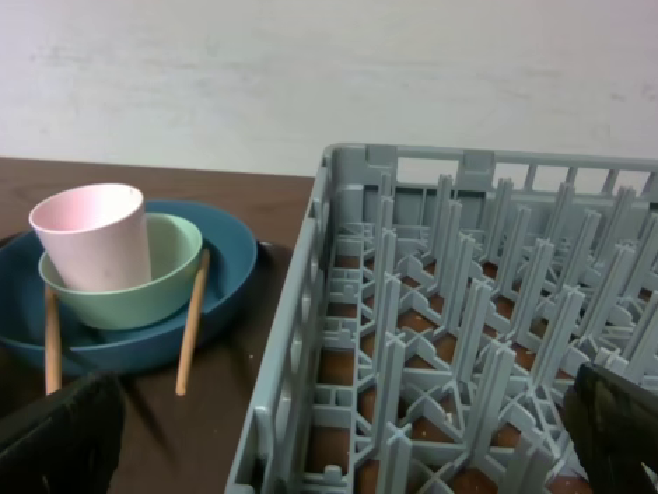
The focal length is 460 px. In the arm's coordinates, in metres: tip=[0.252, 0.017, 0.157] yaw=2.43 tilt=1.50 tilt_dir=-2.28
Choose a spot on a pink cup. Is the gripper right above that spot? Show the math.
Pink cup: at (72, 233)
Going straight down, the gripper lands: below the picture
Gap right in the picture ~ -0.176 m
Gap up in the picture ~ 0.193 m
Picture right, in the arm's axes = (cos(yaw), sin(yaw)) = (cos(2.43), sin(2.43)) = (-0.757, 0.653)
Picture up, in the arm's axes = (-sin(yaw), cos(yaw)) = (-0.653, -0.757)
Move = gap right * picture right + gap up * picture up = -0.176 * (-0.757, 0.653) + 0.193 * (-0.653, -0.757) = (0.007, -0.261) m
Goal = tip + move = (0.252, 0.017) + (0.007, -0.261) = (0.259, -0.244) m
Length of the move = sqrt(0.007**2 + (-0.261)**2) = 0.261 m
Lined up (within 0.02 m)? 0.261 >= 0.02, so no
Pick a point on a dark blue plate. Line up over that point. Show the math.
Dark blue plate: at (128, 351)
Going straight down, the gripper lands: below the picture
Gap right in the picture ~ -0.130 m
Gap up in the picture ~ 0.144 m
Picture right, in the arm's axes = (cos(yaw), sin(yaw)) = (cos(2.43), sin(2.43)) = (-0.757, 0.653)
Picture up, in the arm's axes = (-sin(yaw), cos(yaw)) = (-0.653, -0.757)
Move = gap right * picture right + gap up * picture up = -0.130 * (-0.757, 0.653) + 0.144 * (-0.653, -0.757) = (0.004, -0.194) m
Goal = tip + move = (0.252, 0.017) + (0.004, -0.194) = (0.256, -0.177) m
Length of the move = sqrt(0.004**2 + (-0.194)**2) = 0.194 m
Lined up already (within 0.02 m)? 0.194 >= 0.02, so no
